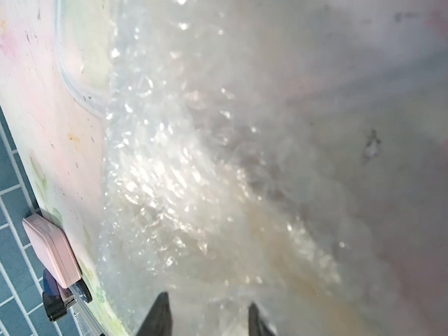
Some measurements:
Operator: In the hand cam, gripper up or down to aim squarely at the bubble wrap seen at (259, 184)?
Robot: up
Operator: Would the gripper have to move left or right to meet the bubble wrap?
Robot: right
